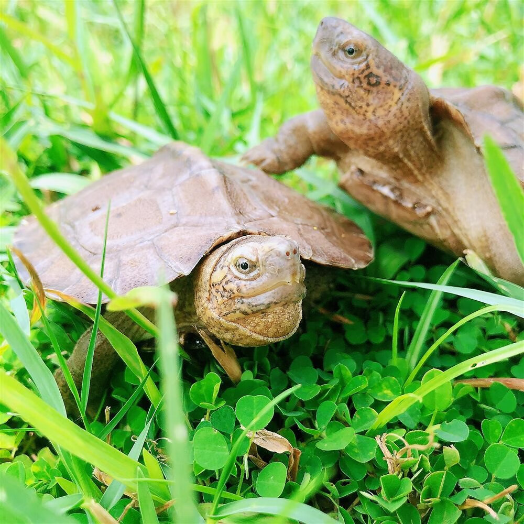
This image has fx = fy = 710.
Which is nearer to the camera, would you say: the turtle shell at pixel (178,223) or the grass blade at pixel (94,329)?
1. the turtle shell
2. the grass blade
2. the grass blade

